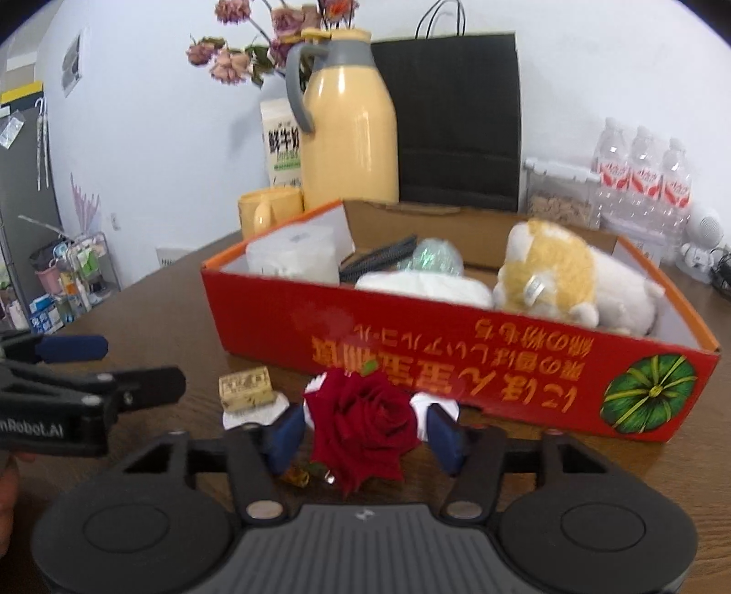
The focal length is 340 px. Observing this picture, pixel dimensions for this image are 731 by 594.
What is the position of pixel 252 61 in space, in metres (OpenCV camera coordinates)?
(-0.204, -0.480, 0.440)

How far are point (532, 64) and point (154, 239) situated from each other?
1334 mm

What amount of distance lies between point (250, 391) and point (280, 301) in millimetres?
55

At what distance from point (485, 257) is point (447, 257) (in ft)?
0.33

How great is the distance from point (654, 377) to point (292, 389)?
0.704 ft

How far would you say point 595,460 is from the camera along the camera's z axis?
0.07 meters

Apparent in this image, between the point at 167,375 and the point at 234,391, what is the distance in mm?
49

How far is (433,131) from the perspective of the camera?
45.5cm

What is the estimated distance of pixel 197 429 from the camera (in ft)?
0.60

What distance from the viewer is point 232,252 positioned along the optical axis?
0.24 metres

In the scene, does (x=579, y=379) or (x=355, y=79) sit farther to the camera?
(x=355, y=79)

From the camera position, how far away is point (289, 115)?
0.48 metres

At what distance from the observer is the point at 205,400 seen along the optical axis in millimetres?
207

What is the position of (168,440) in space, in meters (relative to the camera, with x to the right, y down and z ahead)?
(-0.054, 0.030, 0.078)

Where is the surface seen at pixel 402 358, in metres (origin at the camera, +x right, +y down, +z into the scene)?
(0.019, 0.015, 0.182)

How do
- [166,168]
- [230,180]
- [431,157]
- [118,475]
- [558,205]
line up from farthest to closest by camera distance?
[166,168], [230,180], [431,157], [558,205], [118,475]

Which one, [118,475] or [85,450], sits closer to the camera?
[118,475]

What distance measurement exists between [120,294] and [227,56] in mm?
418

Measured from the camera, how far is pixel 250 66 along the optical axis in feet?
1.43

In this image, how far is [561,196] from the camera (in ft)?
1.30

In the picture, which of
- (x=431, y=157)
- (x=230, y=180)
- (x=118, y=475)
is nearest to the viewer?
(x=118, y=475)

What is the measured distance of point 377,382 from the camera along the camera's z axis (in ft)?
0.50

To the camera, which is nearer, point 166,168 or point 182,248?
point 166,168
